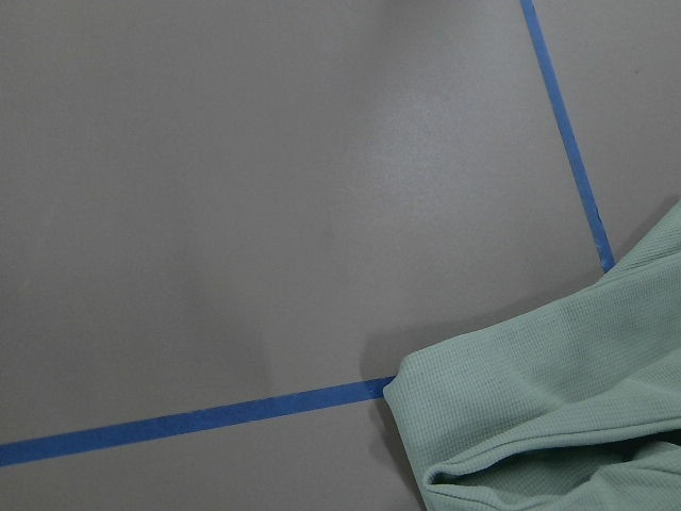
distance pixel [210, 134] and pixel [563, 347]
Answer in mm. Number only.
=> 238
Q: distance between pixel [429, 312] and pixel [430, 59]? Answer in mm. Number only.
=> 172
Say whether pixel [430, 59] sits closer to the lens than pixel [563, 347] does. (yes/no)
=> no
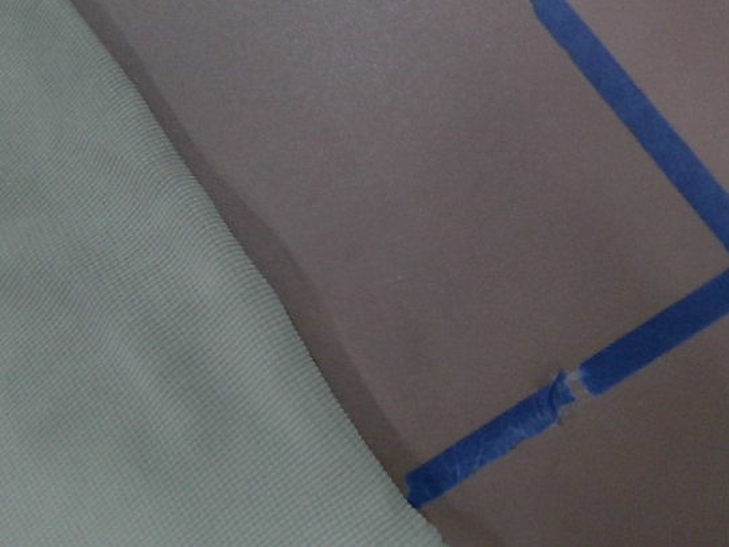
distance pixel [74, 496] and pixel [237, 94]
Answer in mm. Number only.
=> 142
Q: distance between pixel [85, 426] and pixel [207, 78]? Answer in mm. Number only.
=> 124
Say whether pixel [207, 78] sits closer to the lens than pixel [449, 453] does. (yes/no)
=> no
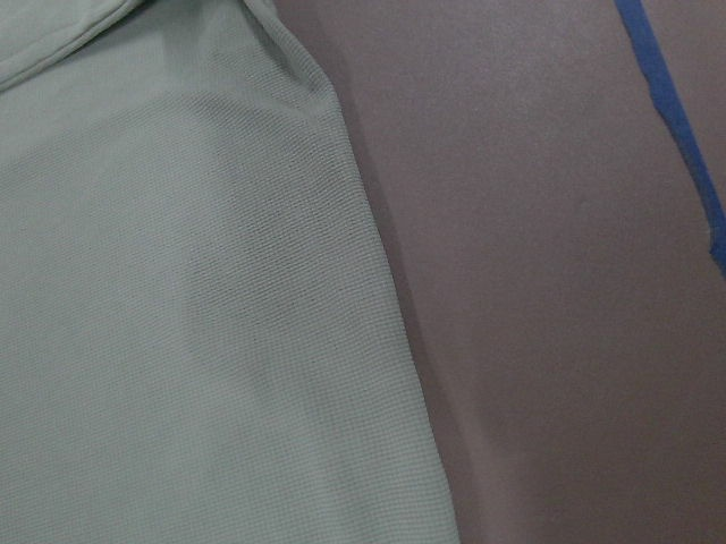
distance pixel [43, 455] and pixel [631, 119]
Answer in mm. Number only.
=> 317
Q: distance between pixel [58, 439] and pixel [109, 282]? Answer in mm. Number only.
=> 82
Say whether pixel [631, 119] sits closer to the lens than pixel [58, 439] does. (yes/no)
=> yes
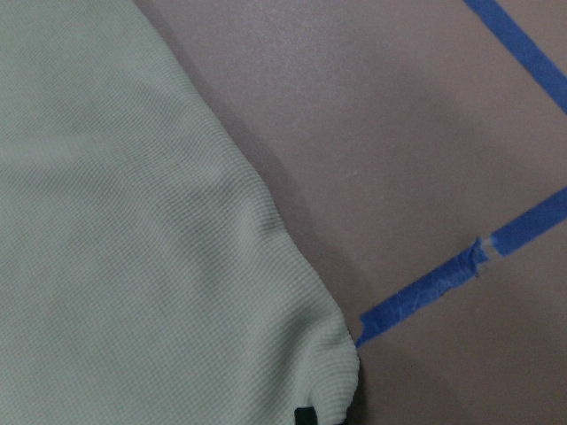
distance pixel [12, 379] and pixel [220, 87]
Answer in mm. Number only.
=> 166
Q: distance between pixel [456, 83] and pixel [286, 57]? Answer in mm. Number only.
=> 76
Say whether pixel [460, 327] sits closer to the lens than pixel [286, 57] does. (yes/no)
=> yes
